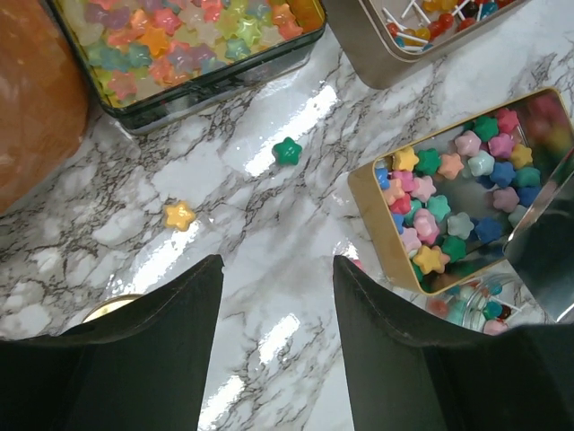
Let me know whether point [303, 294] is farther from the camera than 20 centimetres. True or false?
True.
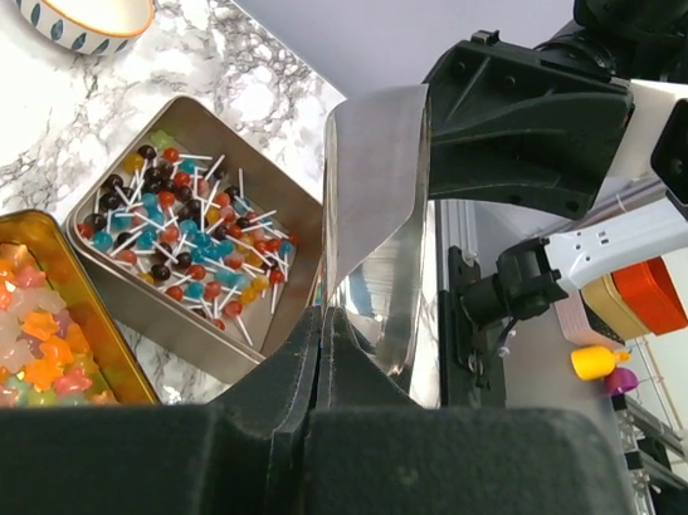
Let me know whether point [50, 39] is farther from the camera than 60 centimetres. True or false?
False.
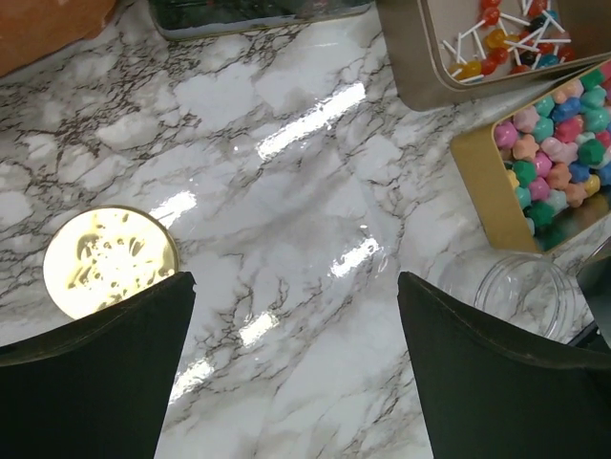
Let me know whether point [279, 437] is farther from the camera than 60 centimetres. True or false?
False.
